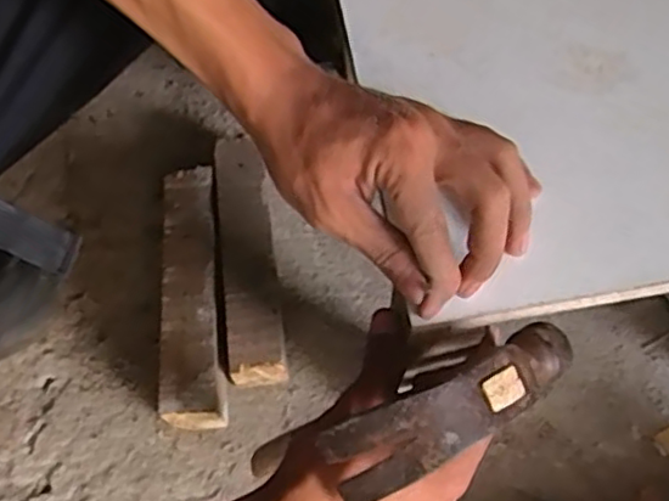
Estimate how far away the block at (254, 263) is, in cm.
57.9
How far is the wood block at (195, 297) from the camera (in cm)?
56.7
